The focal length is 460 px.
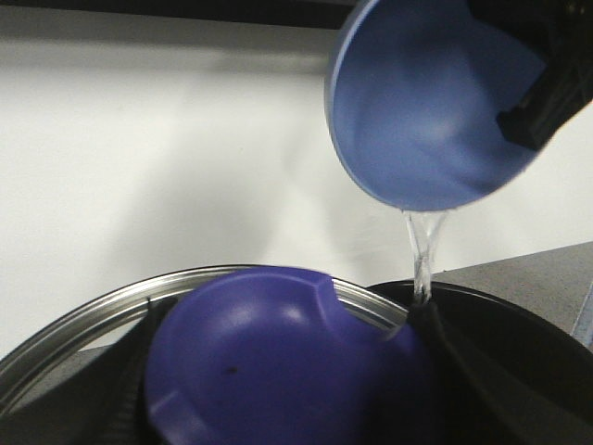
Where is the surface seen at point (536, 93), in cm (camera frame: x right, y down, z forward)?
(10.7, -5.0, 20.6)

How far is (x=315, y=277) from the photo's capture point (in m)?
0.112

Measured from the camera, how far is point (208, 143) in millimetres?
406

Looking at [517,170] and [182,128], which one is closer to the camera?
[517,170]

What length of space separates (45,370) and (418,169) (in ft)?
0.726

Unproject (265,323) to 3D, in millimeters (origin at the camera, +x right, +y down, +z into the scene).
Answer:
(-7, 28, 107)

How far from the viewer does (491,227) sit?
24.71 inches

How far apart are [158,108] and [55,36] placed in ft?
0.283

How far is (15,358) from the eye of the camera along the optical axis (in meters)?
0.141

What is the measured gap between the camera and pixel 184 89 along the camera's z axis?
1.235 feet

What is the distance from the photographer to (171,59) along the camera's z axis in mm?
362

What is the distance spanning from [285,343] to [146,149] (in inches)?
12.48

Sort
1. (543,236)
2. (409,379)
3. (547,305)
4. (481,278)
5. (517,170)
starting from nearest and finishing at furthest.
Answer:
(409,379)
(517,170)
(547,305)
(481,278)
(543,236)

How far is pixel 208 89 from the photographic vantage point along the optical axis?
38.5cm

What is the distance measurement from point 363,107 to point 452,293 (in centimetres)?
14.6

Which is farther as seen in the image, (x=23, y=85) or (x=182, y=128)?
(x=182, y=128)

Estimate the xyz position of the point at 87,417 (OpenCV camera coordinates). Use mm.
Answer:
(-28, 29, 62)

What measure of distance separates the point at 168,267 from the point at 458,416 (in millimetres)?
396

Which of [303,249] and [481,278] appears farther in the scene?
[481,278]

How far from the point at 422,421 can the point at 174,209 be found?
0.362m

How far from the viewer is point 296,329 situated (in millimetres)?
106

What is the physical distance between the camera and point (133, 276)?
43.3 centimetres

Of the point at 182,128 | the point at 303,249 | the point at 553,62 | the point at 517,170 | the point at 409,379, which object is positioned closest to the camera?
the point at 409,379
